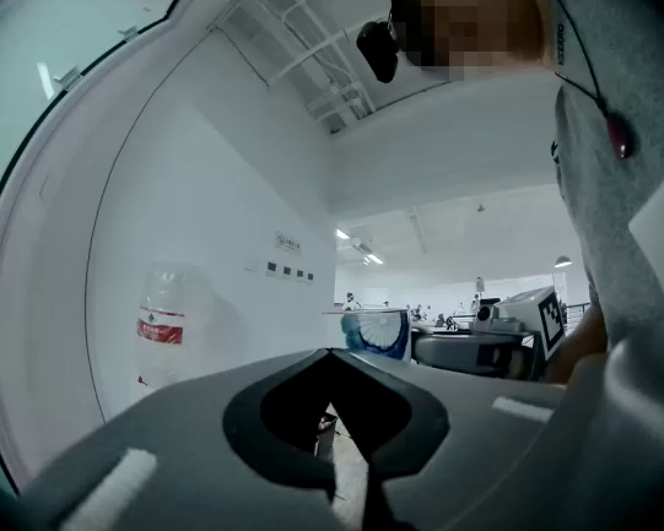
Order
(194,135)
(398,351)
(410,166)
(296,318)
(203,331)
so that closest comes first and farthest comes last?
(398,351) → (203,331) → (194,135) → (296,318) → (410,166)

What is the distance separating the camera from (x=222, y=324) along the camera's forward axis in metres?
0.842

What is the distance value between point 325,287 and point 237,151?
4.045 feet

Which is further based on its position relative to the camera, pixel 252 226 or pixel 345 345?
pixel 252 226

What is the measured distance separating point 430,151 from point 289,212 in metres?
1.409

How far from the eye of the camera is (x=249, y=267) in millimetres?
1012

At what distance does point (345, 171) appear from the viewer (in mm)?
1900

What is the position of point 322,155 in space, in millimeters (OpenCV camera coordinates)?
(-106, -1174, 1790)

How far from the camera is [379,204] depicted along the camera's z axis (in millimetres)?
1682

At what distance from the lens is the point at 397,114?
1637 millimetres

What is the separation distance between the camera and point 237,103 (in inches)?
36.47

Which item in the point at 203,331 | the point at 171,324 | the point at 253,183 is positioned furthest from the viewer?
the point at 253,183

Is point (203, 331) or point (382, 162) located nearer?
point (203, 331)

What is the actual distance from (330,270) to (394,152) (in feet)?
4.400

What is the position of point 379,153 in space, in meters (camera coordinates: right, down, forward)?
(0.495, -1.159, 1.713)

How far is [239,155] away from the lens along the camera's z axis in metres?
0.975

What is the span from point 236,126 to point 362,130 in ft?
4.923

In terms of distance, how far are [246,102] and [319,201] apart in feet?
3.323

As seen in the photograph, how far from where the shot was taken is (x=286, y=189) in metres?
1.314

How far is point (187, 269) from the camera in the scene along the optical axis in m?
0.540

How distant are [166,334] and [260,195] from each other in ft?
3.089

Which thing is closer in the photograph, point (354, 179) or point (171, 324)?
point (171, 324)

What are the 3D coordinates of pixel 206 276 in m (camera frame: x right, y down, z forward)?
(-0.461, 0.042, 0.610)
